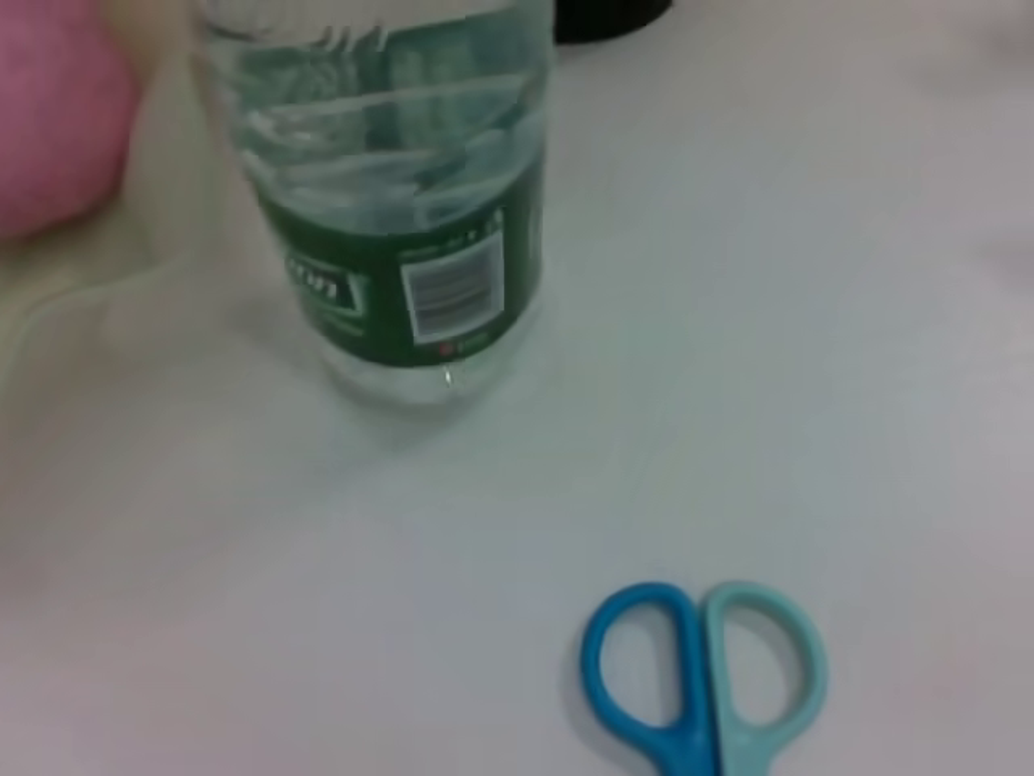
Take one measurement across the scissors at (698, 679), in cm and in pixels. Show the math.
True size ≈ 5.3 cm
Opposite edges: (582, 679), (826, 679)
Size in the image = 826 − 582 = 244 px
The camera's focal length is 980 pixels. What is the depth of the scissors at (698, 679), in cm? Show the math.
Distance = focal length × true size / size in the image = 980 × 5.3 / 244 = 21.3 cm
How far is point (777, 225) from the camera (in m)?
0.27
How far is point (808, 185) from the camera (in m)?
0.28
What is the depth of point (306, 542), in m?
0.23
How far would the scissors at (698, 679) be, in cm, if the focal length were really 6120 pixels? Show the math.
Distance = focal length × true size / size in the image = 6120 × 5.3 / 244 = 132.9 cm
